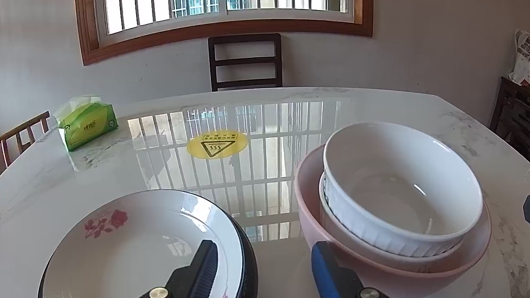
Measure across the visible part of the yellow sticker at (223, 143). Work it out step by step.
Physical size ~ 10.0 cm
Endpoints: (186, 149), (248, 140)
Size in pixels = sqrt((248 - 186)**2 + (149 - 140)**2) = 63 px
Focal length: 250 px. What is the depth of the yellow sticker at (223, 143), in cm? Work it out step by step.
Depth = focal length * physical size / size in pixels = 250 * 10.0 / 63 = 39.7 cm
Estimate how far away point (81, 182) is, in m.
0.313
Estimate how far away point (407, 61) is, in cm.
113.8
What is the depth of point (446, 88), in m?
1.242
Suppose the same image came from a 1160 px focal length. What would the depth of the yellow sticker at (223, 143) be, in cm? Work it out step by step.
Depth = focal length * physical size / size in pixels = 1160 * 10.0 / 63 = 184.1 cm
